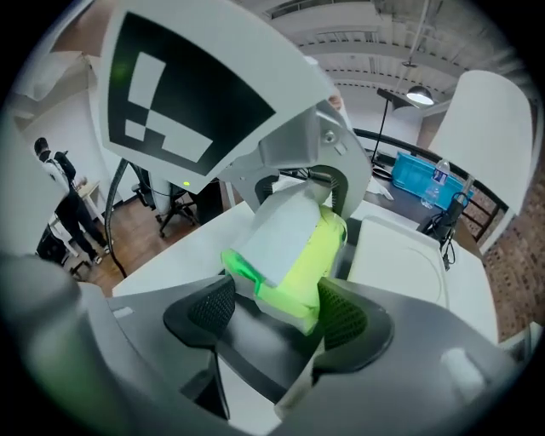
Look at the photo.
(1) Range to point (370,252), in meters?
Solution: around 0.126 meters
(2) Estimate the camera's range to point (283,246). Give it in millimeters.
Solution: around 86 millimeters
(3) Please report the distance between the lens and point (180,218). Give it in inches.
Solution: around 57.8 inches
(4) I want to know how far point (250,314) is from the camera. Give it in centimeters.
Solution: around 13.8 centimeters
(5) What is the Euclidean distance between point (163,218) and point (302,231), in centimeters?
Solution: around 203.7 centimeters
